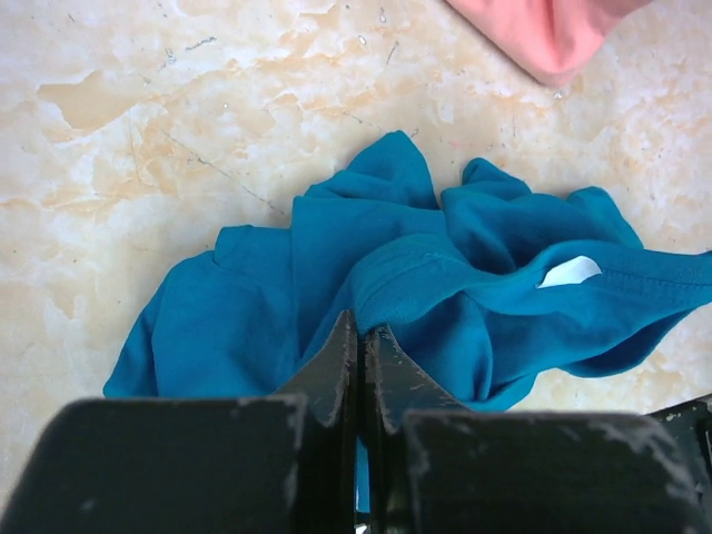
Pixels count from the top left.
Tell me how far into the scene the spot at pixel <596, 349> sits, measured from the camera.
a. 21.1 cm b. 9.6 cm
a
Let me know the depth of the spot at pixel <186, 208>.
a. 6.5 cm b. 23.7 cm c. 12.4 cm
b
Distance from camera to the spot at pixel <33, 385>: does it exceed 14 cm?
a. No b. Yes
b
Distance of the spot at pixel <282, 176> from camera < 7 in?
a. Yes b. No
b
